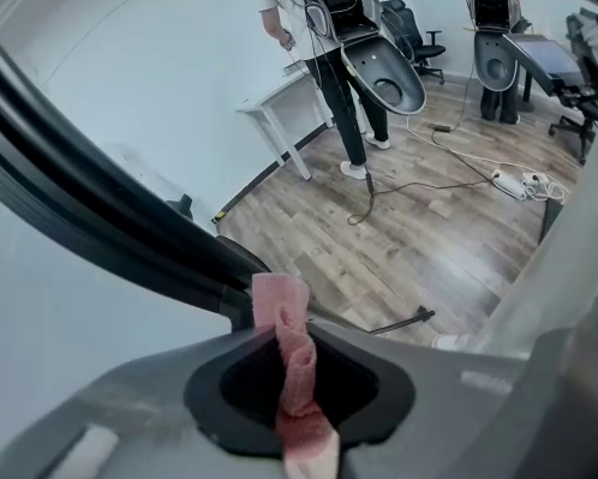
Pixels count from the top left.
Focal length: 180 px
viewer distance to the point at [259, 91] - 1410 mm
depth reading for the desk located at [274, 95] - 1188 mm
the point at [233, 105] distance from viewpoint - 1445 mm
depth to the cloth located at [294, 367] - 76 mm
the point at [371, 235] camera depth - 1029 mm
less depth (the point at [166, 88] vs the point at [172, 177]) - the point at [166, 88]
